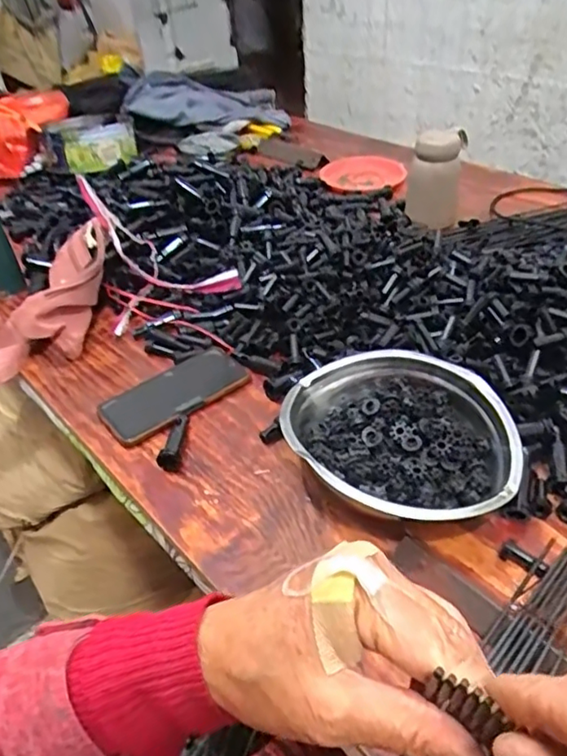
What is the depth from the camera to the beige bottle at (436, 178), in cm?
91.3
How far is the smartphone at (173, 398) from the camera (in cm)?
66.8
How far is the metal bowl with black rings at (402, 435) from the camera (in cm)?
54.3
